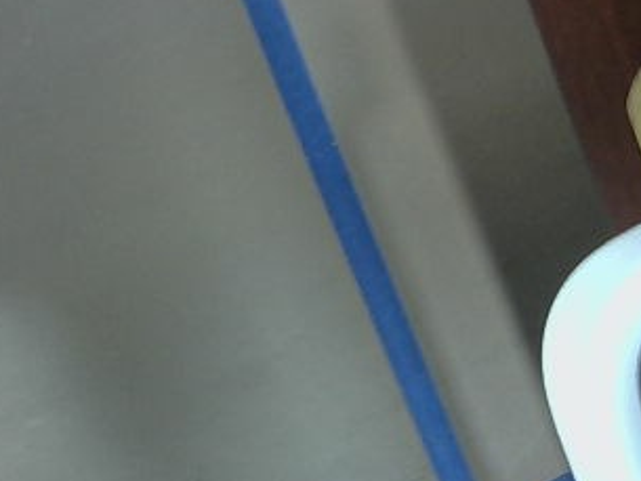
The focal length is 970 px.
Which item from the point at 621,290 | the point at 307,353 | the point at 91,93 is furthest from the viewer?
the point at 307,353

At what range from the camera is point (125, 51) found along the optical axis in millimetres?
256

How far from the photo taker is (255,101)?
267mm

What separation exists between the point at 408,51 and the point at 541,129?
0.156 feet

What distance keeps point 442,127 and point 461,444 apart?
0.309 feet

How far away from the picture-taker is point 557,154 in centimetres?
29.3

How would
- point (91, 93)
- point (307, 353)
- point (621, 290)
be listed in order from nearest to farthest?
point (621, 290) → point (91, 93) → point (307, 353)

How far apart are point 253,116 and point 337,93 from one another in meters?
0.03

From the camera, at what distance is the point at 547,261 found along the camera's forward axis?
0.29 metres

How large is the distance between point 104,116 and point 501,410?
144 mm

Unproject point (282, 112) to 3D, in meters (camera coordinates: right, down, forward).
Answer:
(-0.010, -0.036, 0.269)

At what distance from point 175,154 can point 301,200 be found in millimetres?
37

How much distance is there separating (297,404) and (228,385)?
0.02 meters

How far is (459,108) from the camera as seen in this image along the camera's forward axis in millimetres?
283

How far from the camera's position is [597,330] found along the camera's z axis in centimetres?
13.2

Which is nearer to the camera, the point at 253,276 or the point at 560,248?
the point at 253,276

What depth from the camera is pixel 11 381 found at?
25.5 cm

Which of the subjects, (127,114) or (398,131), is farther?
(398,131)

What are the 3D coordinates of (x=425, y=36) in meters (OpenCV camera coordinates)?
(0.030, -0.059, 0.278)

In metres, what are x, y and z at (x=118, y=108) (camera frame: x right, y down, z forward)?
(-0.053, -0.035, 0.257)

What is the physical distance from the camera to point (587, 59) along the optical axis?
157 millimetres

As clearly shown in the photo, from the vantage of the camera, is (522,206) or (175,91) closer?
(175,91)

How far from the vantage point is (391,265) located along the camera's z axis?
0.28m
